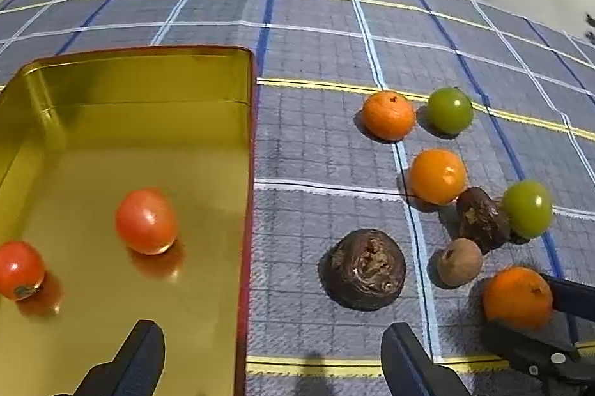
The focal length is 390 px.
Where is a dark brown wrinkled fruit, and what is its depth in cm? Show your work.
Pixel: (363, 271)
Opposite edges: (363, 229), (363, 310)
Size in pixels = 310 - 229 = 81 px
True size: about 3.9 cm
Depth = focal length * true size / size in pixels = 390 * 3.9 / 81 = 18.8 cm
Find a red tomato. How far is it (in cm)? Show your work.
Pixel: (146, 221)
Opposite edges: (132, 191), (158, 254)
Size in pixels = sqrt((158 - 132)^2 + (254 - 191)^2) = 68 px
True size: about 3.4 cm
Depth = focal length * true size / size in pixels = 390 * 3.4 / 68 = 19.5 cm
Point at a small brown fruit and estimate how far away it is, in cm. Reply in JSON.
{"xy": [459, 262], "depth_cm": 18.6}
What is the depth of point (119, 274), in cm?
19.6
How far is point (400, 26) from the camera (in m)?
0.391
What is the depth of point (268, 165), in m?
0.247
